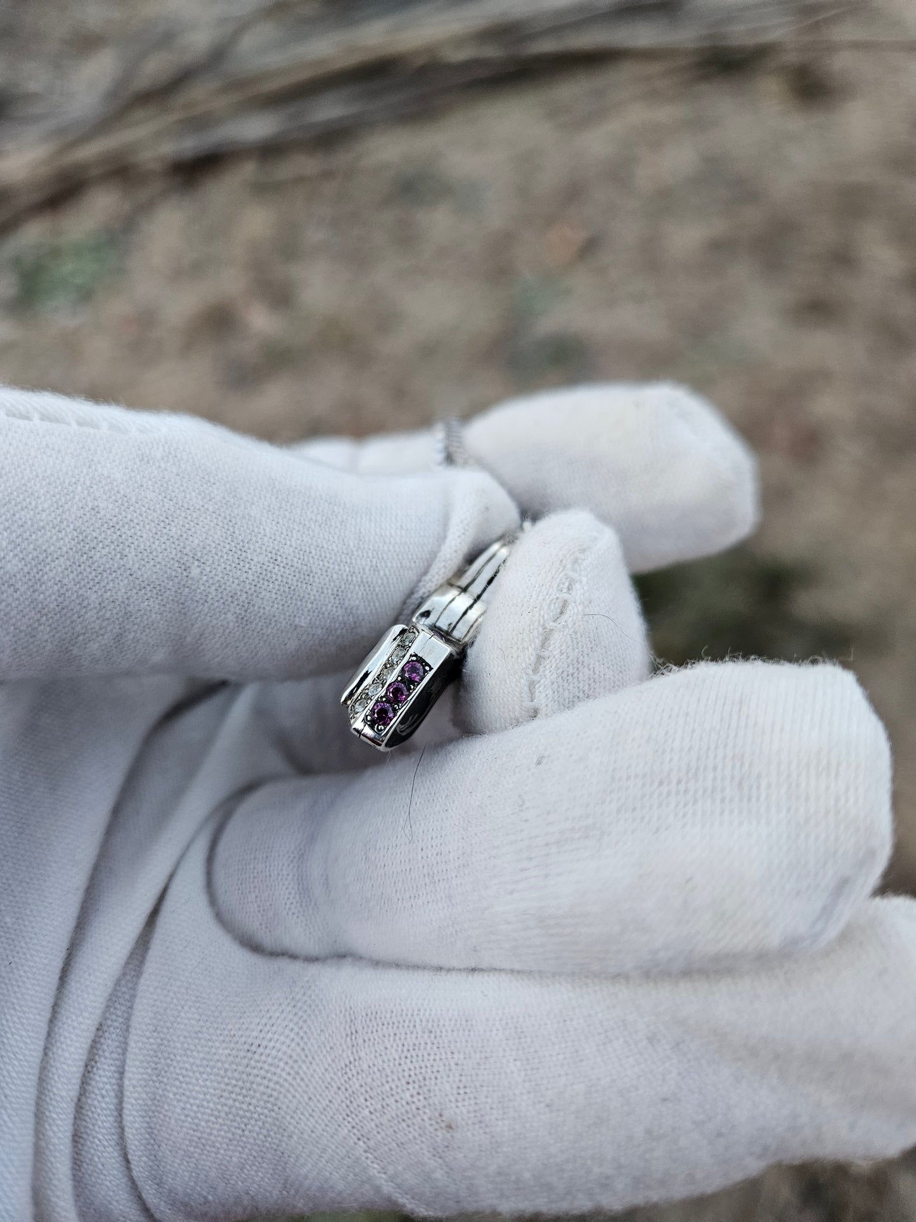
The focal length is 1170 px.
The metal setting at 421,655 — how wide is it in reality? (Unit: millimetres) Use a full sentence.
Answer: The span of the metal setting at 421,655 from edge to edge is 7 millimetres.
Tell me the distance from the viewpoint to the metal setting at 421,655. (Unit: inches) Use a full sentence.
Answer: The depth of the metal setting at 421,655 is 3.8 inches.
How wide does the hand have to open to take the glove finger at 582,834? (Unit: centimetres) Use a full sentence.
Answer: The breadth of the glove finger at 582,834 is about 1.9 centimetres.
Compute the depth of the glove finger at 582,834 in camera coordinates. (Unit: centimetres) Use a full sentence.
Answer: Measured from the camera, the glove finger at 582,834 is 8.6 centimetres away.
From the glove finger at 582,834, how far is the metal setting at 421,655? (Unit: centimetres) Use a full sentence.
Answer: A straight line from the glove finger at 582,834 to the metal setting at 421,655 would be 2.0 centimetres long.
